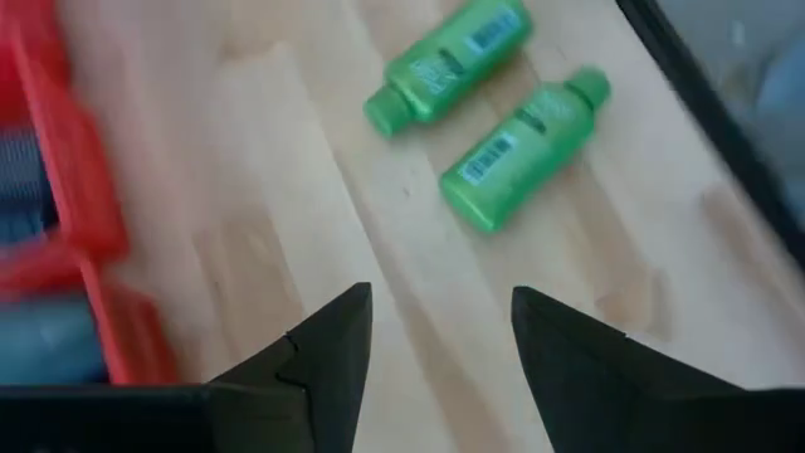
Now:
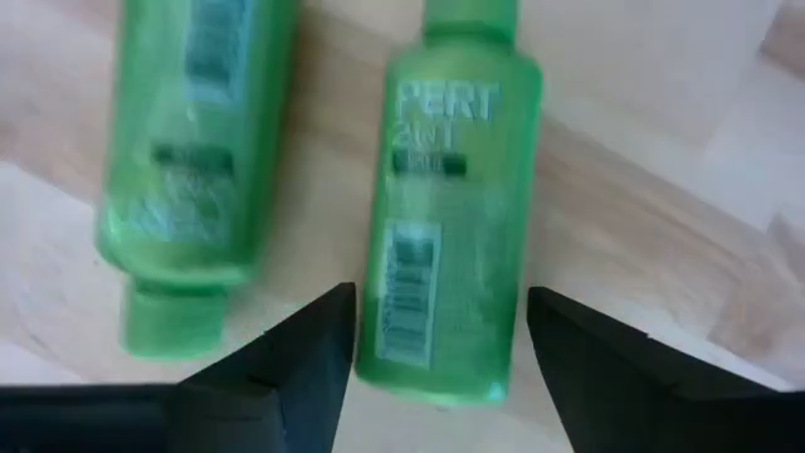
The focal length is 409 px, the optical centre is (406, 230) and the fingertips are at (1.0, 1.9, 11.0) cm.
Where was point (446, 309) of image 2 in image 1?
[498, 171]
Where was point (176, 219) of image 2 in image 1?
[427, 76]
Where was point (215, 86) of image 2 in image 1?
[478, 46]
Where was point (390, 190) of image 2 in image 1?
[512, 121]
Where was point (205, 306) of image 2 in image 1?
[406, 112]
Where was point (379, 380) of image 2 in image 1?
[452, 180]
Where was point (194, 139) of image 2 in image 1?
[457, 56]
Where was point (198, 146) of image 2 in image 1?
[456, 59]
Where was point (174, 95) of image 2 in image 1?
[462, 38]
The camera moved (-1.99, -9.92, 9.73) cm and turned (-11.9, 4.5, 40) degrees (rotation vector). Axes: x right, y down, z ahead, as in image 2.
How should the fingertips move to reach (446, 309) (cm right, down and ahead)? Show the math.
Match in image 1: (498, 171)
Lens distortion: small
Corrected for the turn = (498, 171) rotated by (11.9, -4.5, -40) degrees = (380, 50)
Disparity in y = 50 - 309 = -259 px
Pixels from centre = 50 - 230 = -180 px
Depth = (focal length · move down - pixels from centre · move ahead) / disparity = (409 · (-9.92) - (-180) · 9.73) / (-259) = (-4057.28 - (-1751.4)) / (-259) = -2305.88 / (-259) = 8.9 cm
Right of the camera = (x - centre x) · depth / focal length = (446 - 406) · 8.9 / 409 = 0.9 cm
Down from the camera = (y - centre y) · depth / focal length = (309 - 230) · 8.9 / 409 = 1.7 cm
From the fingertips = (right, down, depth) - fingertips = (0.9, 1.7, 8.9) - (1.0, 1.9, 11.0) = (-0.1, -0.2, -2.1) cm
Would closing now pinch that exact spot? yes
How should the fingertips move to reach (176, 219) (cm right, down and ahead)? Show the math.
Match in image 1: (427, 76)
Lens distortion: small
Corrected for the turn = (427, 76) rotated by (11.9, -4.5, -40) degrees = (251, 12)
Disparity in y = 12 - 219 = -207 px
Pixels from centre = 12 - 230 = -218 px
Depth = (focal length · move down - pixels from centre · move ahead) / disparity = (409 · (-9.92) - (-218) · 9.73) / (-207) = (-4057.28 - (-2121.14)) / (-207) = -1936.14 / (-207) = 9.4 cm
Right of the camera = (x - centre x) · depth / focal length = (176 - 406) · 9.4 / 409 = -5.3 cm
Down from the camera = (y - centre y) · depth / focal length = (219 - 230) · 9.4 / 409 = -0.3 cm
From the fingertips = (right, down, depth) - fingertips = (-5.3, -0.3, 9.4) - (1.0, 1.9, 11.0) = (-6.3, -2.2, -1.6) cm
Would closing now pinch that exact spot? no
